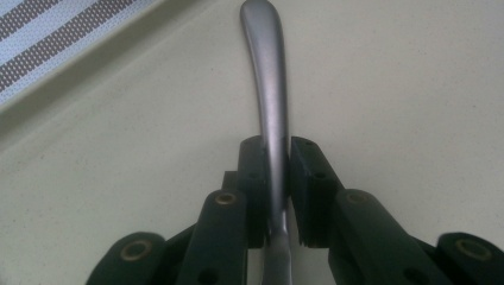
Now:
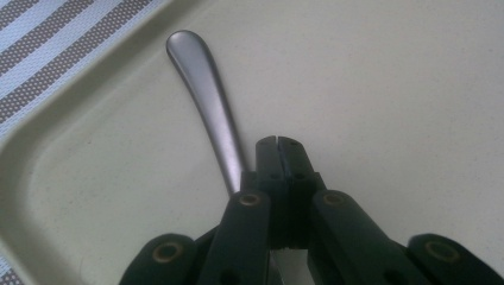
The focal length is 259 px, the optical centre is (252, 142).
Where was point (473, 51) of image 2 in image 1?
[457, 104]
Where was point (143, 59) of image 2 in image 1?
[110, 72]
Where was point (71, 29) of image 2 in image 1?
[37, 26]
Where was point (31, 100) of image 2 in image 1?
out of view
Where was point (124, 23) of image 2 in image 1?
[96, 26]
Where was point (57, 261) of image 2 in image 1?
out of view
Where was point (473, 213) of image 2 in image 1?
hidden
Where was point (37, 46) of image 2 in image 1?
out of view
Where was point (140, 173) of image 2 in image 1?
[94, 196]
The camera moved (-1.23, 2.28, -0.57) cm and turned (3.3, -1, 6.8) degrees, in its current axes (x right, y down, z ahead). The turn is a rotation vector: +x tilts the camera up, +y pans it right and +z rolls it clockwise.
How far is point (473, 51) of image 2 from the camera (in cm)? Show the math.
Match in image 1: (457, 104)
Lens distortion: small
Without the rotation = (457, 104) rotated by (-3.3, 1, -6.8) degrees = (457, 94)
Disparity in y = 94 − 51 = 43 px
Pixels from centre = 94 − 142 = -48 px
Depth = (focal length × move down − pixels from centre × move ahead) / disparity = (259 × 2.28 − (-48) × (-0.57)) / 43 = (590.52 − 27.36) / 43 = 563.16 / 43 = 13.1 cm
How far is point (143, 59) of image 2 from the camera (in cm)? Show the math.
Match in image 1: (110, 72)
Lens distortion: small
Without the rotation = (110, 72) rotated by (-3.3, 1, -6.8) degrees = (111, 105)
Disparity in y = 105 − 59 = 46 px
Pixels from centre = 105 − 142 = -37 px
Depth = (focal length × move down − pixels from centre × move ahead) / disparity = (259 × 2.28 − (-37) × (-0.57)) / 46 = (590.52 − 21.09) / 46 = 569.43 / 46 = 12.4 cm
